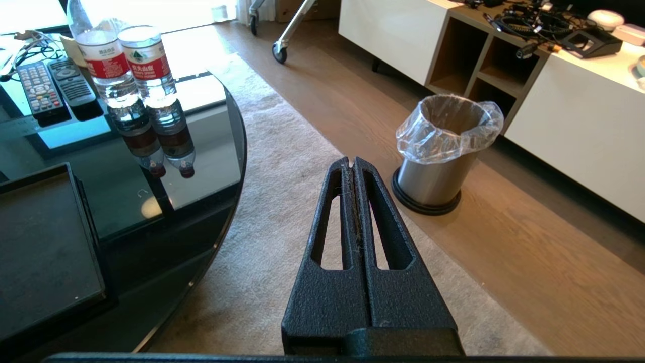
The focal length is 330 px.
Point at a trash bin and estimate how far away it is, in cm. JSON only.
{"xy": [438, 151], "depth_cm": 82.3}
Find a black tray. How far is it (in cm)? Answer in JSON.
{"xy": [40, 246], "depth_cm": 40.4}
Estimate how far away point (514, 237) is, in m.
1.014
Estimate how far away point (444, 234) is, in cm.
100.9
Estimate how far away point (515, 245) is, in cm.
99.4
